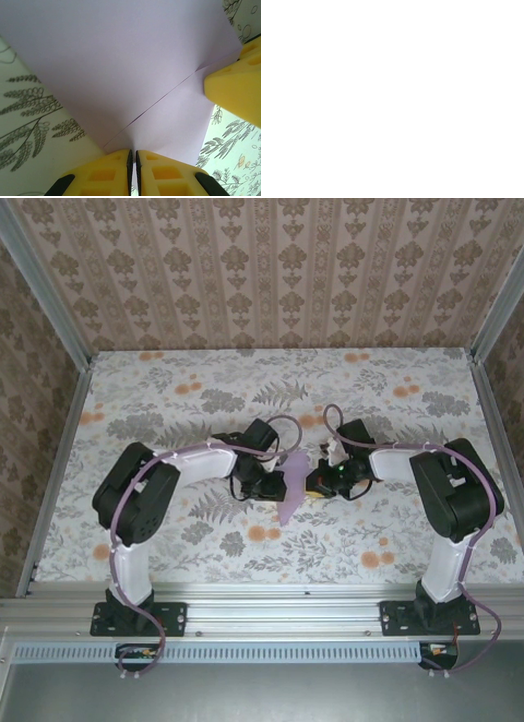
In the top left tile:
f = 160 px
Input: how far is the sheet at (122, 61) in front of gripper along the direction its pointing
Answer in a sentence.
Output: Measured along the approach axis, the fingertips are short of the sheet at (122, 61) by 0.2 inches.
